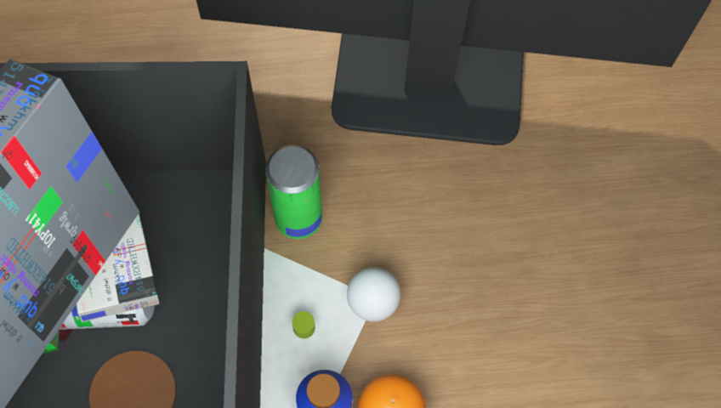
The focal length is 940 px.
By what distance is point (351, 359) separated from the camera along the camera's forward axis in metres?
0.980

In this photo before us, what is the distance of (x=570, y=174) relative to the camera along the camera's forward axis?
1.068m

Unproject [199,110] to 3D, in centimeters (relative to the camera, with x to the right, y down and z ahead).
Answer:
(-16.1, -9.3, 93.4)

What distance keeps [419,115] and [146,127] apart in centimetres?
31.4

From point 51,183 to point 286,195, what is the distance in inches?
9.47

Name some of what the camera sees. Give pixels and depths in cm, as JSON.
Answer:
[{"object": "monitor", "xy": [480, 73], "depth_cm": 110.7}, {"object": "cap", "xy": [303, 325], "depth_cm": 97.1}]

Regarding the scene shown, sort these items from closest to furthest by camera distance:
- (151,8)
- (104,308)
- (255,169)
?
(104,308), (255,169), (151,8)

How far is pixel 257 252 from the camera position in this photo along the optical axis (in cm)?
94.4

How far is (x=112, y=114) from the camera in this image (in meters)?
0.937

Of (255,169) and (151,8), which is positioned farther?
(151,8)

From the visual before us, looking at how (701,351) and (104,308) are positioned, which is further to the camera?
(701,351)

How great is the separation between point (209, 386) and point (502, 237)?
35.5 centimetres

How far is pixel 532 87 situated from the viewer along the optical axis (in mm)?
1112

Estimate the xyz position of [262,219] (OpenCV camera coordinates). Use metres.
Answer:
(-0.106, 0.017, 1.007)

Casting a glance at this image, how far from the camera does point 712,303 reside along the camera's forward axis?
39.74 inches

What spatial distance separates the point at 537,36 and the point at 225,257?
415mm

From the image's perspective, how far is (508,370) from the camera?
3.209ft

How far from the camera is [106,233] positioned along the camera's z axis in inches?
33.95
